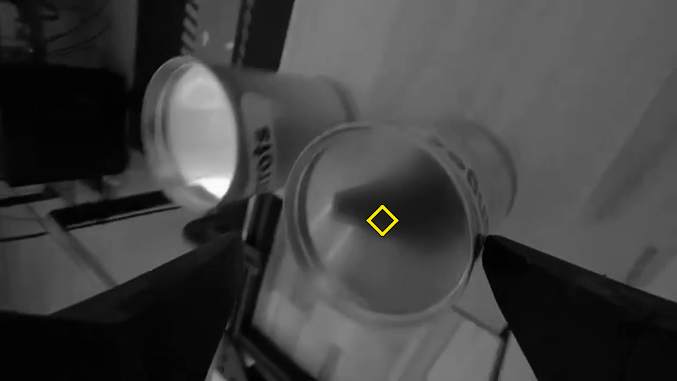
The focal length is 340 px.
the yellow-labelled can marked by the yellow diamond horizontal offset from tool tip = Right by 0.1 inches.
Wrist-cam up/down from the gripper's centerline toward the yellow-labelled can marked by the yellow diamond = Up.
